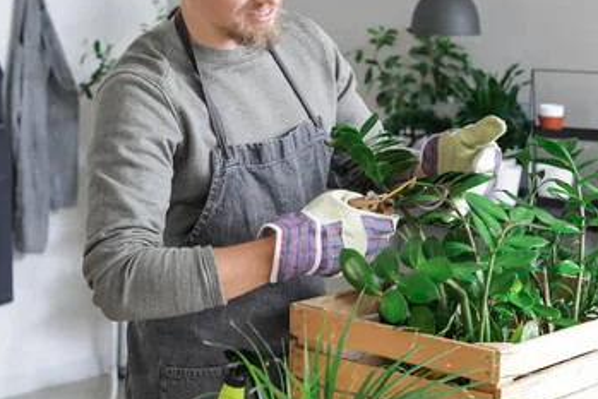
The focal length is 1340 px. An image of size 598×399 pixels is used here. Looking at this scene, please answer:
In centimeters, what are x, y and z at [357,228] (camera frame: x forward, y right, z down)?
(189, 8, 4)

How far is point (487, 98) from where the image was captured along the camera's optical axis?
14.6 feet

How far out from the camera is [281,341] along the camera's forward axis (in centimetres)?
225

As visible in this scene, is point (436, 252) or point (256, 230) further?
point (256, 230)

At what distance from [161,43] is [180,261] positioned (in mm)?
437

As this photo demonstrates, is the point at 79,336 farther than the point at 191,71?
Yes

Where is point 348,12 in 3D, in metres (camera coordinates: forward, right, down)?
(5.10, 0.19, -0.71)

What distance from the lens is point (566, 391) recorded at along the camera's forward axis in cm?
178

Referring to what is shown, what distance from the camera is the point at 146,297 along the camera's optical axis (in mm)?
1943

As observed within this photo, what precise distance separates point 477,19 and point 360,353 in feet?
8.21

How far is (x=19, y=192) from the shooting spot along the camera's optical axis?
5114 mm

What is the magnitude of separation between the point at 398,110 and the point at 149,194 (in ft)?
9.06

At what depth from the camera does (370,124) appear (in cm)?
206

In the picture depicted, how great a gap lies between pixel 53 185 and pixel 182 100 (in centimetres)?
328

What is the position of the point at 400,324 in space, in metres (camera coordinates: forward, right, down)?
(1.81, 0.14, 0.17)

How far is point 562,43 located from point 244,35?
2.54 m

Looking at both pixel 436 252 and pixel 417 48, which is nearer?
pixel 436 252

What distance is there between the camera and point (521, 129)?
14.5 feet

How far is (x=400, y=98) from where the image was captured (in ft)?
15.4

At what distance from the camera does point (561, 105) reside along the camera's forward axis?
4421 millimetres

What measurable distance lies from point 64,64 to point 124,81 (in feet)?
10.5

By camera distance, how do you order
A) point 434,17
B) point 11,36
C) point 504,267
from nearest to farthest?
1. point 504,267
2. point 434,17
3. point 11,36

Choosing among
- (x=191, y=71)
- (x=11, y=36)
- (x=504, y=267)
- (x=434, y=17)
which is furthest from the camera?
(x=11, y=36)
